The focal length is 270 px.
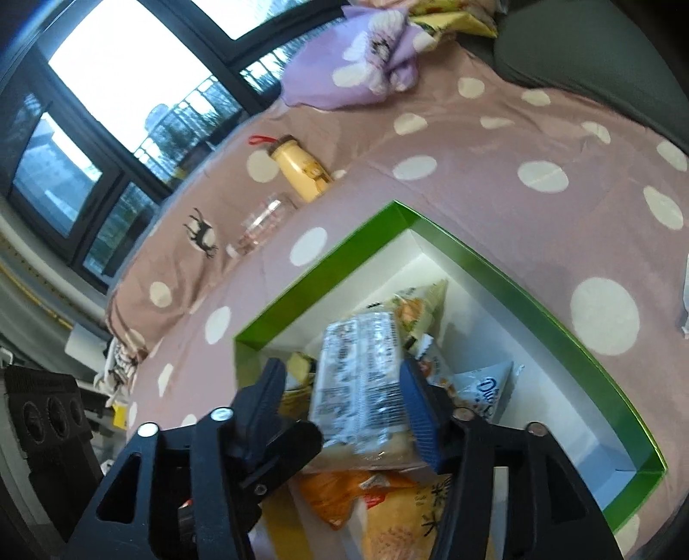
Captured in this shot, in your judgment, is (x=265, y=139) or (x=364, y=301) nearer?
(x=364, y=301)

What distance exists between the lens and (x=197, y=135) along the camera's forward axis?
0.914 metres

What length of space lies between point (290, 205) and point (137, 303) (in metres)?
0.479

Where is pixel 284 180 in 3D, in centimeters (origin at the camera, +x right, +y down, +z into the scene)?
(-11.7, -22.8, 48.7)

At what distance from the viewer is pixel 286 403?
18.8cm

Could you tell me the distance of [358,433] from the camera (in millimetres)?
115

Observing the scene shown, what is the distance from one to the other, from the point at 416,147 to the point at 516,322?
36.0 cm

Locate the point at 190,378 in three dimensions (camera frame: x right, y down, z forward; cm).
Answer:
(-25.5, 14.0, 37.8)

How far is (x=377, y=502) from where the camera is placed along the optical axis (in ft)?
0.420

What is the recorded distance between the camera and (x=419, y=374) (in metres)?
0.097

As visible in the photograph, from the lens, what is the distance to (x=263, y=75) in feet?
2.736

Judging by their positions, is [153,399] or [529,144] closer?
[529,144]

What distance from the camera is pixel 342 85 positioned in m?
0.358

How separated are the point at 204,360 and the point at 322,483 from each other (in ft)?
1.079

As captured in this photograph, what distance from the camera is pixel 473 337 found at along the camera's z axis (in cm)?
18.4

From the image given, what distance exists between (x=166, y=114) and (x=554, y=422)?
4.746ft

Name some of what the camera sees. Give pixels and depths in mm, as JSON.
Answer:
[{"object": "box", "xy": [517, 293], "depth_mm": 119}, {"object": "pack", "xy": [362, 379], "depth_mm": 140}]

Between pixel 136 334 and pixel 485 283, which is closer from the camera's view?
pixel 485 283
